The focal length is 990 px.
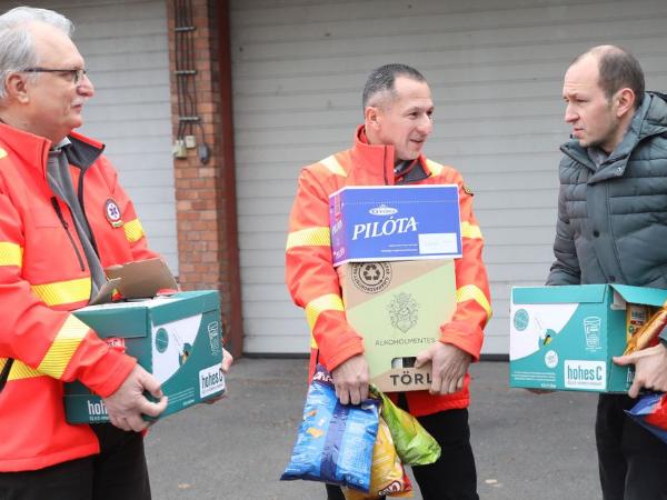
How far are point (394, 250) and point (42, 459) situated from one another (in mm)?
1237

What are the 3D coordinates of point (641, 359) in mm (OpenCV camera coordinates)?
(913, 324, 2925)

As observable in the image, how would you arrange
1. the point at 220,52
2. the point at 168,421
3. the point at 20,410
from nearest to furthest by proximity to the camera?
the point at 20,410, the point at 168,421, the point at 220,52

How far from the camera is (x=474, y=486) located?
11.5 ft

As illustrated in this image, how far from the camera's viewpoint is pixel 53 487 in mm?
2704

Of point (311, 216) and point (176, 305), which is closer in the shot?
point (176, 305)

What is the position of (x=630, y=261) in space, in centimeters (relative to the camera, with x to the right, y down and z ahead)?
(93, 4, 310)

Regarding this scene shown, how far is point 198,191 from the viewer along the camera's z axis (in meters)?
8.26

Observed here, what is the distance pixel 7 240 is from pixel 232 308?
594 centimetres

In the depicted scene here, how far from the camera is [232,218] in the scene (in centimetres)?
849

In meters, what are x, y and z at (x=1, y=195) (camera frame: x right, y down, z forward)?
(-0.87, -0.14, 2.62)

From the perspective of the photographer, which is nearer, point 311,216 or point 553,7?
point 311,216

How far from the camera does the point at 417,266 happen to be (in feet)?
10.5

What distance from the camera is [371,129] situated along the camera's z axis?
353cm

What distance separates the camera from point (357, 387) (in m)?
3.16

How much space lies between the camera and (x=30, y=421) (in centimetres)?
264

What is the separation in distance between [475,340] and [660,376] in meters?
0.60

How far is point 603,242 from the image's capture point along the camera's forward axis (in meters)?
3.18

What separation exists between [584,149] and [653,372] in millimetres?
800

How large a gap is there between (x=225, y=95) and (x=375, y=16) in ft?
4.62

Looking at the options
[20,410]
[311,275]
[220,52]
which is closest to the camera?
[20,410]

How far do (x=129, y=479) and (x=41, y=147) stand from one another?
1044 mm

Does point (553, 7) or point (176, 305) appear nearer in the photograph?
point (176, 305)
